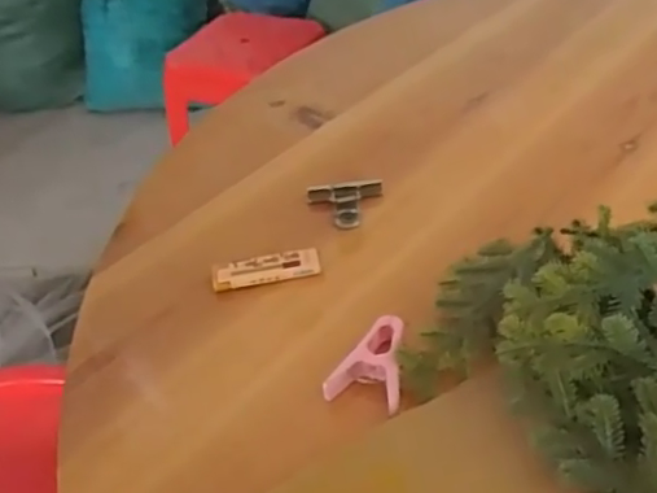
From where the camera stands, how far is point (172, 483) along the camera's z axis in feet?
1.360

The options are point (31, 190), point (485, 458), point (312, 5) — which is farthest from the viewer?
point (31, 190)

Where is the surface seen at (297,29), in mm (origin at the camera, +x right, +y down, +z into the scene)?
(-70, -492, 1640)

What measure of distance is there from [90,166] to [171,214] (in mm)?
1793

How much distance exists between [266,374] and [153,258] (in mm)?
160

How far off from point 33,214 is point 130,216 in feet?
5.523

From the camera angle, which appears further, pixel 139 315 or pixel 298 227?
pixel 298 227

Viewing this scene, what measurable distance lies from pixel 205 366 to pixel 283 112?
1.064ft

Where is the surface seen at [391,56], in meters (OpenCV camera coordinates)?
(0.072, -0.214, 0.812)

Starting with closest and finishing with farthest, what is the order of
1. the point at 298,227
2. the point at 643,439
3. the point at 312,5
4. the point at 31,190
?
the point at 643,439
the point at 298,227
the point at 312,5
the point at 31,190

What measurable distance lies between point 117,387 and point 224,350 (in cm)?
7.4

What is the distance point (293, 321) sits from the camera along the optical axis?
51.0cm

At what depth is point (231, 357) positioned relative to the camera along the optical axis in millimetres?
489

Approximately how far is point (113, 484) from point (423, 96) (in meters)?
0.470

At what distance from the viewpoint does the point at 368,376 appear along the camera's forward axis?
44.9 centimetres

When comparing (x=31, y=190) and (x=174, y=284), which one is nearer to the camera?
(x=174, y=284)

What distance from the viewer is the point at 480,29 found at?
0.853 metres

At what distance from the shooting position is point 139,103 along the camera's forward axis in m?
2.441

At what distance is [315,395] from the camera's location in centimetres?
45.3

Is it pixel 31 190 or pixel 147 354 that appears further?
pixel 31 190

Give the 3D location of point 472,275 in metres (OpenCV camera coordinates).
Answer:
(0.090, 0.018, 0.448)

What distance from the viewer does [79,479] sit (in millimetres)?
419

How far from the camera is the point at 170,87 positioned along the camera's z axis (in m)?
1.653
